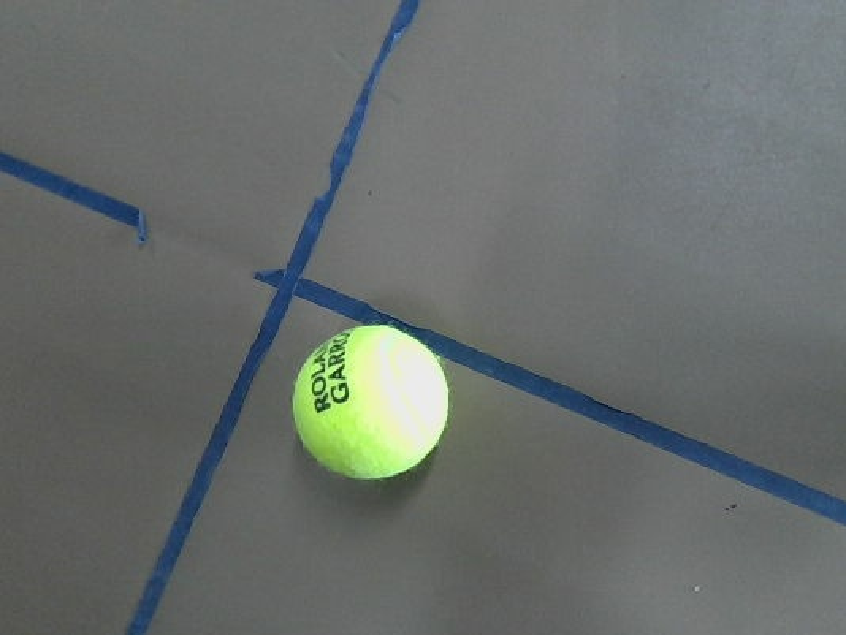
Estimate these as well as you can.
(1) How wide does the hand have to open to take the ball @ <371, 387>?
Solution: 6.6 centimeters.
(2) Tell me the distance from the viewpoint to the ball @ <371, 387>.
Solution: 29.9 centimeters.
